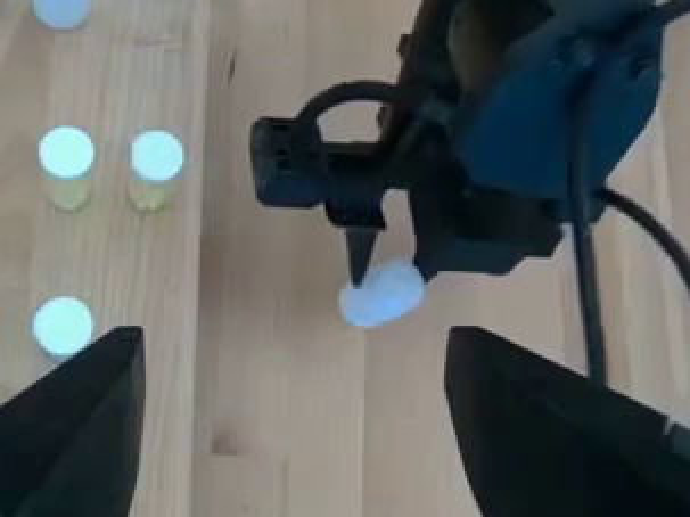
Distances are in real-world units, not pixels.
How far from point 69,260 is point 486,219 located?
0.22m

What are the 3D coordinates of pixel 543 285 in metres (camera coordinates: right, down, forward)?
(0.133, 0.018, 0.537)

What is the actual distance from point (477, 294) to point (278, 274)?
0.451ft

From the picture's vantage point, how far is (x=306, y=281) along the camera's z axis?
1.572 ft

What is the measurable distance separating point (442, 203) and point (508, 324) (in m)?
0.20

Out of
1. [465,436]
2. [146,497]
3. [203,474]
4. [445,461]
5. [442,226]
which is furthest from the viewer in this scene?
[445,461]

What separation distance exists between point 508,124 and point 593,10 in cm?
4.3

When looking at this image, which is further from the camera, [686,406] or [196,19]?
[686,406]

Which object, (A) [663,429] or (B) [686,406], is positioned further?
(B) [686,406]

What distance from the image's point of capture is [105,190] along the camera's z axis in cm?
40.3

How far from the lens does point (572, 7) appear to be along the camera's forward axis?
0.25 metres

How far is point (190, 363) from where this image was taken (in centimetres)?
39.8

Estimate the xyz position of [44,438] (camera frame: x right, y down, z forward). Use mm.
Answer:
(-29, 18, 68)

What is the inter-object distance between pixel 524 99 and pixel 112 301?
241 millimetres

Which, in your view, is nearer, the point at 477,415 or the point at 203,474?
the point at 477,415

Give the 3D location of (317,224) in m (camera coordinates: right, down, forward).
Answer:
(-0.020, -0.023, 0.491)

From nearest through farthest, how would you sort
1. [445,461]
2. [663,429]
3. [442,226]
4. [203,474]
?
[663,429]
[442,226]
[203,474]
[445,461]

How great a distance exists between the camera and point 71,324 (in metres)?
0.32

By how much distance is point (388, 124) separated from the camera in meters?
0.37

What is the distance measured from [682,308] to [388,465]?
0.828ft

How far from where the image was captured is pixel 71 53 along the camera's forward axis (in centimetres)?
41.6

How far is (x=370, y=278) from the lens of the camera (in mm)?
446

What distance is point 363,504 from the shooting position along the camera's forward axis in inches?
17.96
